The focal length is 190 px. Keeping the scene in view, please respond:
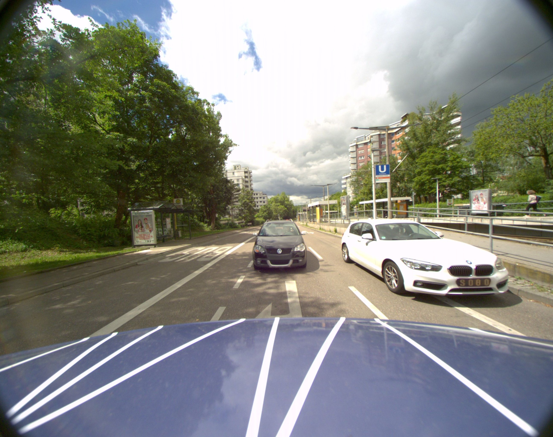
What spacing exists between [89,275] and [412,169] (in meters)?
55.1

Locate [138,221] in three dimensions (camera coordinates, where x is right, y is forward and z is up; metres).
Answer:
(-8.12, 11.38, -0.04)

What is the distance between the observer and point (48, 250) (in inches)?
410

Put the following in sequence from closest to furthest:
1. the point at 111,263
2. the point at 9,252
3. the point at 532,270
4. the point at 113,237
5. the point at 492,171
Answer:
the point at 532,270 → the point at 111,263 → the point at 9,252 → the point at 113,237 → the point at 492,171

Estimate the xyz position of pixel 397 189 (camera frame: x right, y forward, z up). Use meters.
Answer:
(28.91, 46.97, 7.57)

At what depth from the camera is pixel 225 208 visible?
29.9 meters

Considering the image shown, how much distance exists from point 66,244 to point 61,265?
5.78m

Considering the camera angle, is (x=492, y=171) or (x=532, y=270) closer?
(x=532, y=270)

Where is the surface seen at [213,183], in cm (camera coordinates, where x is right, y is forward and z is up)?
(-934, 2847, 550)

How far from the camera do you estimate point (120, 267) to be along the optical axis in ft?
23.4

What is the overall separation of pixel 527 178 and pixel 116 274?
49.5 m

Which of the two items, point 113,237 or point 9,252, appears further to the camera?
point 113,237

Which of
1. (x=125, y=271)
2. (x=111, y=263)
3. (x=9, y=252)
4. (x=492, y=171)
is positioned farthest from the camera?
(x=492, y=171)

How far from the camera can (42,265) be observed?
300 inches

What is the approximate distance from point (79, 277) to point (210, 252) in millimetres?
5170

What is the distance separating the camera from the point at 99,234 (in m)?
13.5

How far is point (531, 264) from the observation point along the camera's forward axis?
4.35 metres

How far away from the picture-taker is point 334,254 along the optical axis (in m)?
8.50

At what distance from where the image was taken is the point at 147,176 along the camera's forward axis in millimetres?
15125

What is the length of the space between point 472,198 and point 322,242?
13.8 m

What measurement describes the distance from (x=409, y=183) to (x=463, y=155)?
991 cm

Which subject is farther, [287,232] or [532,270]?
[287,232]

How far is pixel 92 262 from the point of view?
789 centimetres
